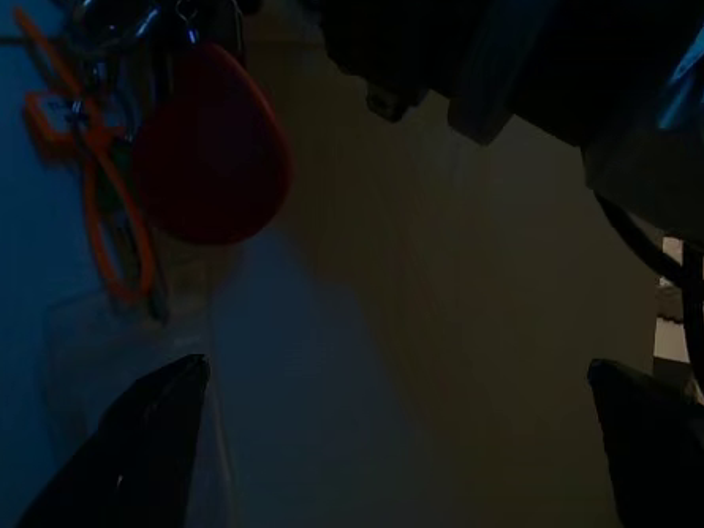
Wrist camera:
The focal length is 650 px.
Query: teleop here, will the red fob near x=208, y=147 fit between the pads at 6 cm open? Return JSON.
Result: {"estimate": true}
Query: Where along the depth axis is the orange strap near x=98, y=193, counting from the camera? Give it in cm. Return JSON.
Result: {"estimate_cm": 15.7}
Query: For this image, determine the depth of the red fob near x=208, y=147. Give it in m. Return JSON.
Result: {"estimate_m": 0.151}
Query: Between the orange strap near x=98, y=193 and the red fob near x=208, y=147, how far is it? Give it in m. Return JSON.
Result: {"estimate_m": 0.031}
